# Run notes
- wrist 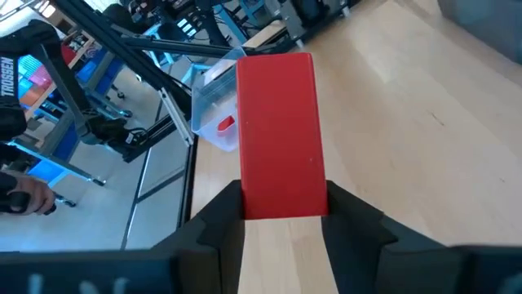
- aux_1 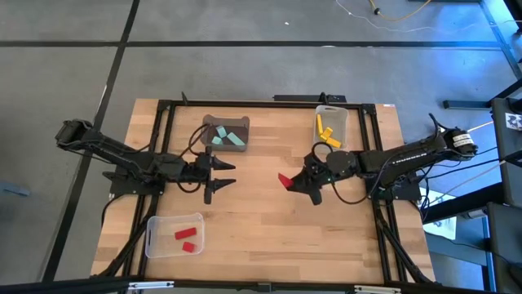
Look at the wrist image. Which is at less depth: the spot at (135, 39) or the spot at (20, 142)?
Of the spot at (135, 39) and the spot at (20, 142), the one in front from the camera's view is the spot at (135, 39).
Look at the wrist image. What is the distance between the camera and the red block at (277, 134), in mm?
Looking through the camera, the red block at (277, 134) is about 87 mm away.
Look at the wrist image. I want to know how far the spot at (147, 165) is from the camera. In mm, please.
The spot at (147, 165) has a depth from the camera of 2636 mm.
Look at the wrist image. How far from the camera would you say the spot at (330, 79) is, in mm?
The distance between the camera and the spot at (330, 79) comes out to 438 mm.
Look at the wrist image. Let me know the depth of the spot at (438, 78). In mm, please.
The distance between the camera and the spot at (438, 78) comes out to 319 mm.
